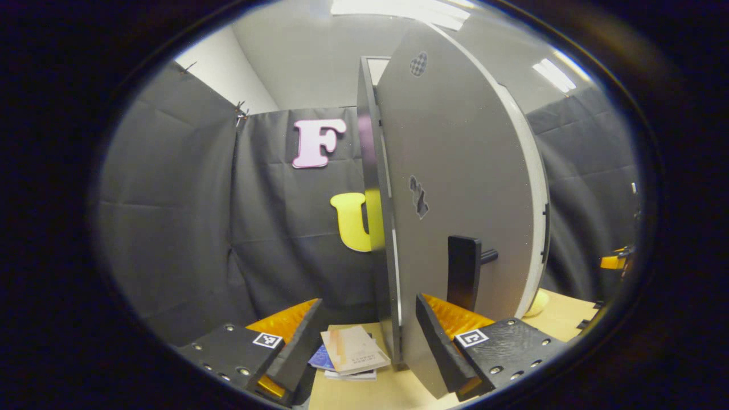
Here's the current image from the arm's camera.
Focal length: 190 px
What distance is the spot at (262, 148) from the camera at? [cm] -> Somewhere near 74.2 centimetres.
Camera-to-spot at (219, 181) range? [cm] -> 58.3 centimetres from the camera.
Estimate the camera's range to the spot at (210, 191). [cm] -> It's roughly 52.6 centimetres from the lens.
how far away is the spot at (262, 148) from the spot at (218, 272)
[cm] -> Best guess: 65.4 centimetres.
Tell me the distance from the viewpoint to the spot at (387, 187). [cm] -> About 31.9 centimetres from the camera.
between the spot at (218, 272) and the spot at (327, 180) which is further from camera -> The spot at (327, 180) is deeper.
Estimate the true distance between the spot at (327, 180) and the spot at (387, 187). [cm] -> About 53.3 centimetres.
